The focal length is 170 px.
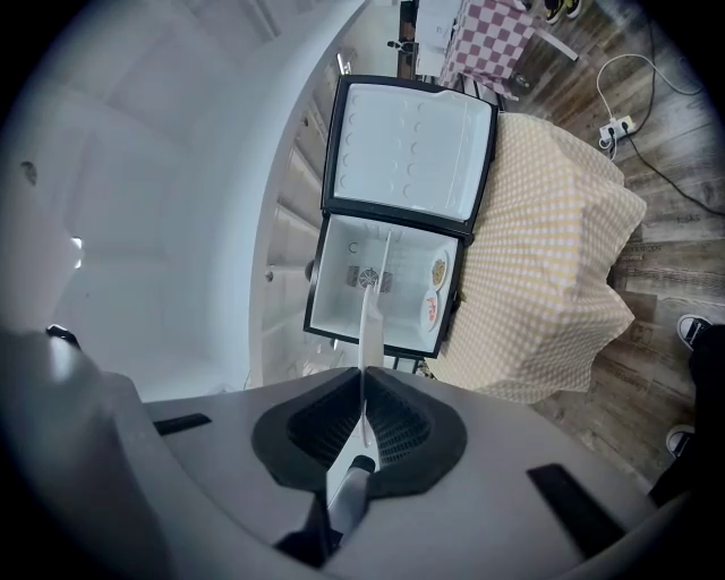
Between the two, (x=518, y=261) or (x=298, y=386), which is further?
(x=518, y=261)

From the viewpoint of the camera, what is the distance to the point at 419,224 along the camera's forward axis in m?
0.48

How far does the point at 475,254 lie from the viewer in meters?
0.47

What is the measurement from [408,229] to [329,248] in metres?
0.27

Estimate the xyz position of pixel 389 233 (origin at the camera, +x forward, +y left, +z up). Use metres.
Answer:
(0.568, -0.085, 0.181)

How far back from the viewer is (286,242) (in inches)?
156.12

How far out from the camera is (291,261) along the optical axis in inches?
169.74

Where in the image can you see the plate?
(364, 329)

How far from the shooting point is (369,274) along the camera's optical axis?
0.73 metres

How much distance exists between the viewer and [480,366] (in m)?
0.35

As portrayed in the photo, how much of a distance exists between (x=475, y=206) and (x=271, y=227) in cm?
171.6

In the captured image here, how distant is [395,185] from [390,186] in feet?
0.05

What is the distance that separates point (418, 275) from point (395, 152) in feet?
1.59

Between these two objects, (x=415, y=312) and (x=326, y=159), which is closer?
(x=326, y=159)

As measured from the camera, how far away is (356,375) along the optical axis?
0.10m

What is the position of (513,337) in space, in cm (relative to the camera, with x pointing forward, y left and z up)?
(27.2, -29.9, -10.0)

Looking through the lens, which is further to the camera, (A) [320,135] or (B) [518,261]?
(A) [320,135]

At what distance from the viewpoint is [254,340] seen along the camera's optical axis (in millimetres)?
1558
